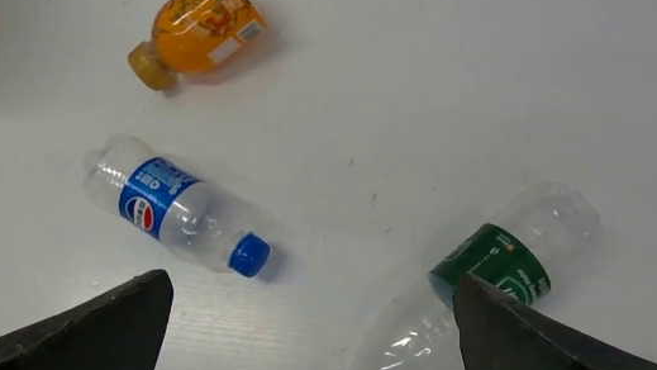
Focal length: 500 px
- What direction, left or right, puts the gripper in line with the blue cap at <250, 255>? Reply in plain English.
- To reach the blue cap at <250, 255>, the hand has to go left.
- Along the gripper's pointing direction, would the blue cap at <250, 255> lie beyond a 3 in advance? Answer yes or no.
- yes
